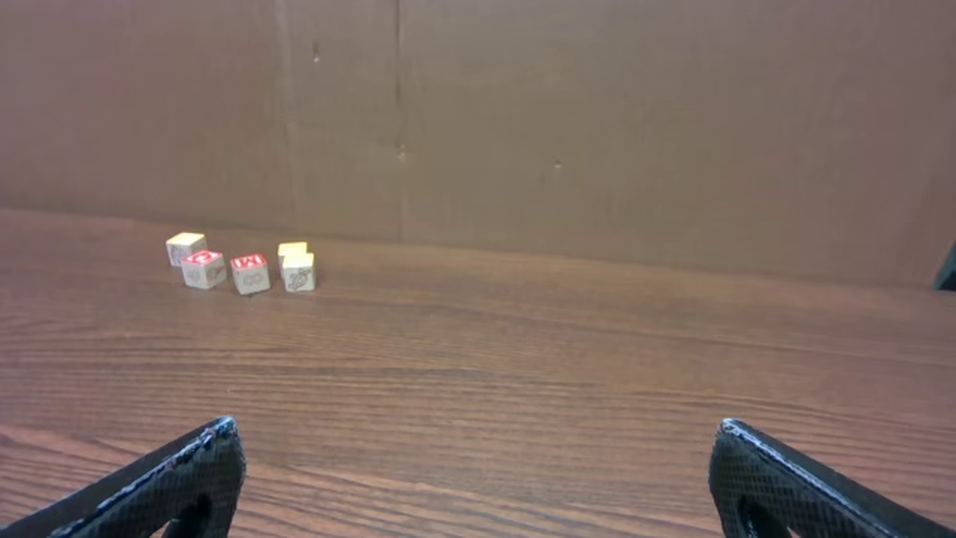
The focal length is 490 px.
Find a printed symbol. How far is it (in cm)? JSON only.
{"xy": [300, 277], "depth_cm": 51.0}
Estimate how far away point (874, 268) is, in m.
0.576
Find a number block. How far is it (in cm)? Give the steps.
Location: (250, 268)
Edges: (247, 256), (253, 292)
Apparent span = √((253 - 247)² + (292 - 256)²) = 36 px
Physical span ≈ 3.7 cm
Distance = focal length · physical span / apparent span = 490 · 3.7 / 36 = 50.4 cm
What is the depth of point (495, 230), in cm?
62.1
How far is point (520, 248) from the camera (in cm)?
62.7
